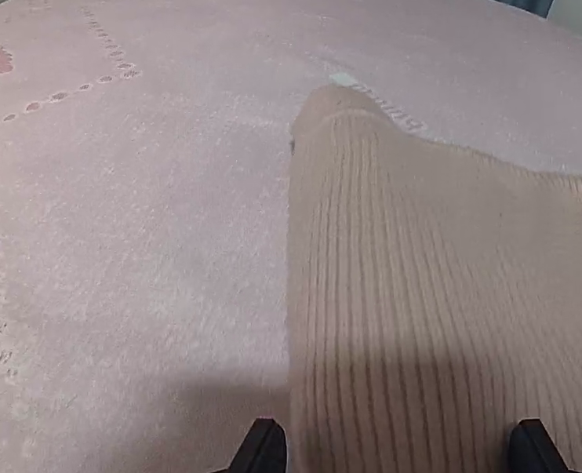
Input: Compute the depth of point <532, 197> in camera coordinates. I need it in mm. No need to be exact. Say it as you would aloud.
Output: two hundred twenty-seven millimetres
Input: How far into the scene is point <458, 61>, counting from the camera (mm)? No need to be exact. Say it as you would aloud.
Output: five hundred seventy-five millimetres
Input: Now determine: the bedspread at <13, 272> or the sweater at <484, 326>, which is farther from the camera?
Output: the bedspread
